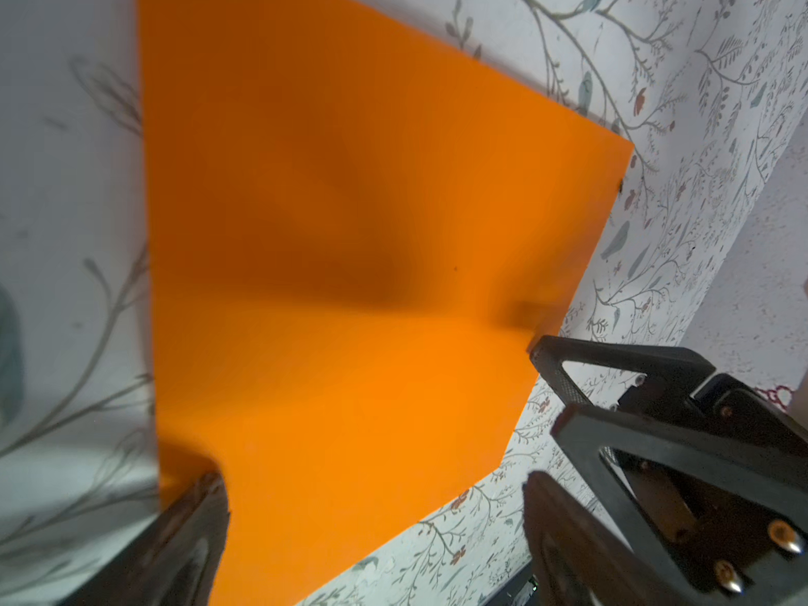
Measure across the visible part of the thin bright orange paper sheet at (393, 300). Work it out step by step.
Real size ≈ 20.1 cm
Opposite edges: (382, 16), (403, 530)
Size in pixels = √((403 − 382)² + (530 − 16)²) = 514 px
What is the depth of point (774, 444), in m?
0.13
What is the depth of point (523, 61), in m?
0.11
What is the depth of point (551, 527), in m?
0.08
